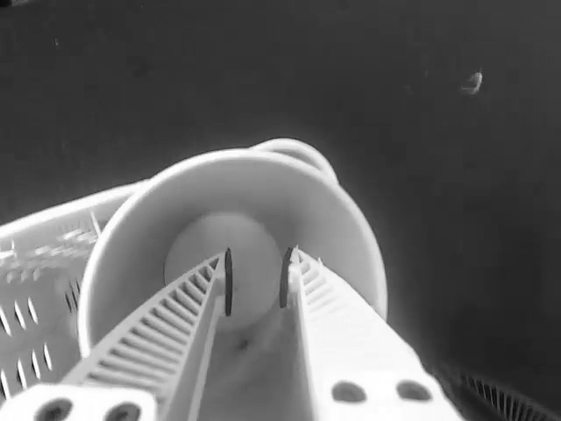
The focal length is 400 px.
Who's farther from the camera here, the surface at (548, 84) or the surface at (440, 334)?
The surface at (548, 84).
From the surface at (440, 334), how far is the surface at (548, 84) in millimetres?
245 millimeters.
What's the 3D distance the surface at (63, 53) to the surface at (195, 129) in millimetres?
119 millimeters.
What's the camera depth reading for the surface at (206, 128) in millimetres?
306 millimeters.
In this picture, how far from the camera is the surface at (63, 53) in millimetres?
309 millimeters.
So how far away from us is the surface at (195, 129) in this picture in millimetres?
305 millimeters.
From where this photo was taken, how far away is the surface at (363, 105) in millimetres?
328 millimeters.
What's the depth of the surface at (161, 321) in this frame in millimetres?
95 millimeters.
